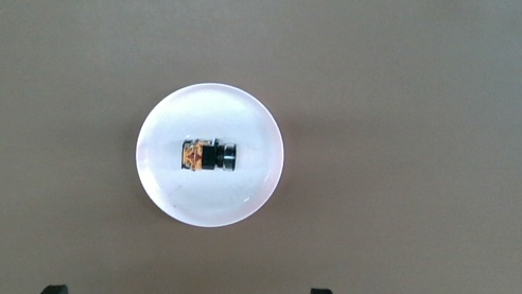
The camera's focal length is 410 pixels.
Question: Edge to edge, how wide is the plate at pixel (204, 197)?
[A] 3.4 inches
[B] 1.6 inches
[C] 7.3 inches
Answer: C

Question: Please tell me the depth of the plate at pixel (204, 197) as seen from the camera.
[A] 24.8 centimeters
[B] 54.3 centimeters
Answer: B

